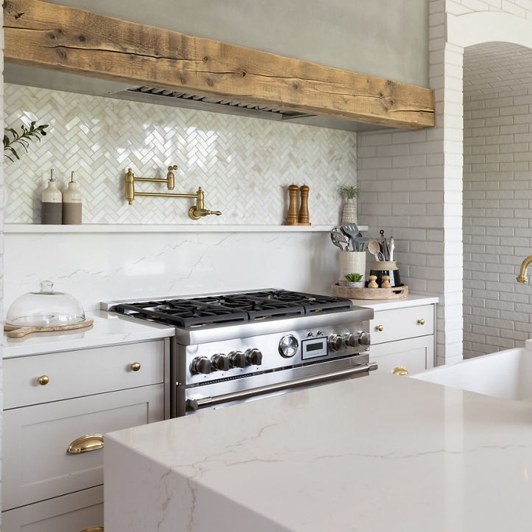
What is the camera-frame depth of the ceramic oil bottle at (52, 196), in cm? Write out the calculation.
Edges: (51, 168), (51, 224)
Physical size parallel to the image plane ≈ 24.0 cm
Size in pixels = 224 - 168 = 56 px
Focal length ≈ 710 px
Depth = focal length * physical size / size in pixels = 710 * 24.0 / 56 = 304.3 cm
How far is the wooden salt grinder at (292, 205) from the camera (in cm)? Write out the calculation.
Edges: (292, 184), (291, 225)
Physical size parallel to the image plane ≈ 23.4 cm
Size in pixels = sqrt((292 - 291)^2 + (225 - 184)^2) = 41 px
Depth = focal length * physical size / size in pixels = 710 * 23.4 / 41 = 405.2 cm
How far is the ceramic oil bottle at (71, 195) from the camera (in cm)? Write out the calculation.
Edges: (72, 171), (72, 224)
Physical size parallel to the image plane ≈ 23.0 cm
Size in pixels = 224 - 171 = 53 px
Depth = focal length * physical size / size in pixels = 710 * 23.0 / 53 = 308.1 cm
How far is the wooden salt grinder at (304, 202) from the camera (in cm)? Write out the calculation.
Edges: (304, 185), (304, 225)
Physical size parallel to the image plane ≈ 23.4 cm
Size in pixels = 225 - 185 = 40 px
Depth = focal length * physical size / size in pixels = 710 * 23.4 / 40 = 415.4 cm
